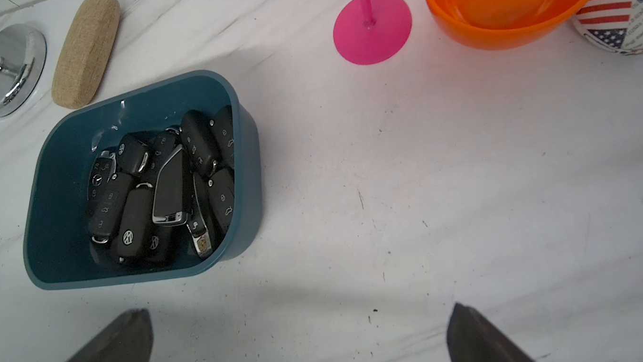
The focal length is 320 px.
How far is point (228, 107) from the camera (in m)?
0.31
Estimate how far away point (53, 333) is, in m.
0.35
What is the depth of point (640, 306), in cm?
19.7
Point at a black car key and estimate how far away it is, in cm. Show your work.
Location: (196, 137)
Edges: (187, 112), (210, 174)
Span in pixels = sqrt((210 - 187)^2 + (174 - 112)^2) = 66 px
True span: about 6.6 cm
Depth = focal length * true span / span in pixels = 320 * 6.6 / 66 = 32.0 cm
